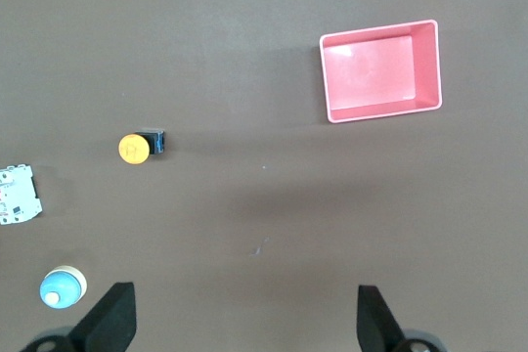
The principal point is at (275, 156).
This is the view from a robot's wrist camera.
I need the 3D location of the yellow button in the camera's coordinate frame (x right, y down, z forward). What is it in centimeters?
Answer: (-17.9, -0.9, 48.0)
